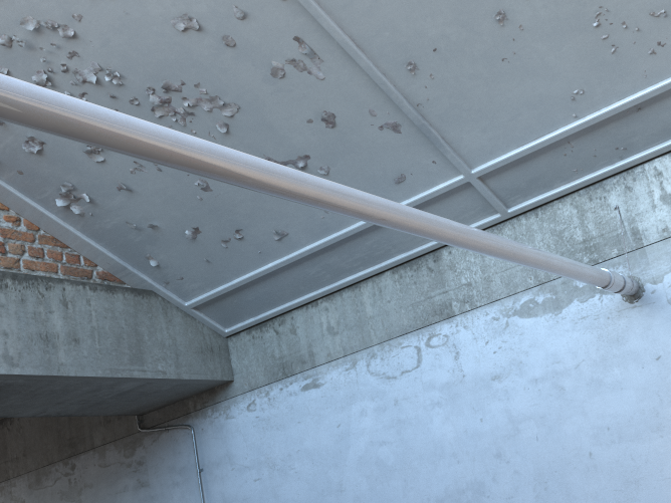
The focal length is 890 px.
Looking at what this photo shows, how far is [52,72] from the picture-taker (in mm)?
5024

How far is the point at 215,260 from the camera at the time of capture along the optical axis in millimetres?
6229

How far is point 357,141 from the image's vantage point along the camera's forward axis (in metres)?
5.21

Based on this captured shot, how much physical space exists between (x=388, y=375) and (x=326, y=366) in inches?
21.0

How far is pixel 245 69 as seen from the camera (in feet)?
16.0

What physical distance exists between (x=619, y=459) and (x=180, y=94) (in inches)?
127

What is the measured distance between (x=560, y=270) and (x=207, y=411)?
3.68 m

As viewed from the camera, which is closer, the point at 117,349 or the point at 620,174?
the point at 620,174

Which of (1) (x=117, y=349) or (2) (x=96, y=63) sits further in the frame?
(1) (x=117, y=349)

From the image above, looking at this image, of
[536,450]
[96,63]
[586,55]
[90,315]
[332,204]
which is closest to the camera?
[332,204]

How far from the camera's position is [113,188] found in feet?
18.8

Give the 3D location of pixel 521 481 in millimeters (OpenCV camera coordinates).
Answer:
(1129, 1393, 5291)

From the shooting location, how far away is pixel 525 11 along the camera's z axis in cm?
443

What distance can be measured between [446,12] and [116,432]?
4.82 metres

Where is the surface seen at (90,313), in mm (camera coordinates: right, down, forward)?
(-1637, 420, 6013)

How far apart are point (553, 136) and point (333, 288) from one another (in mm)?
2019

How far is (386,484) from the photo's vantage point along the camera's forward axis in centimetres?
588

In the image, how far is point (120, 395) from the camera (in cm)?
653

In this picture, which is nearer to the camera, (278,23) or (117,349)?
(278,23)

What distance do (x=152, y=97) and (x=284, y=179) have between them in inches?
106

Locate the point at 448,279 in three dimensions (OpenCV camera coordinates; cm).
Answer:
(74, 18, 581)

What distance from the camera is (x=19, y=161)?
18.4ft

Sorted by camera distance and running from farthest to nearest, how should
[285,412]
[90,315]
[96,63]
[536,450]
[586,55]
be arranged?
[285,412], [90,315], [536,450], [96,63], [586,55]
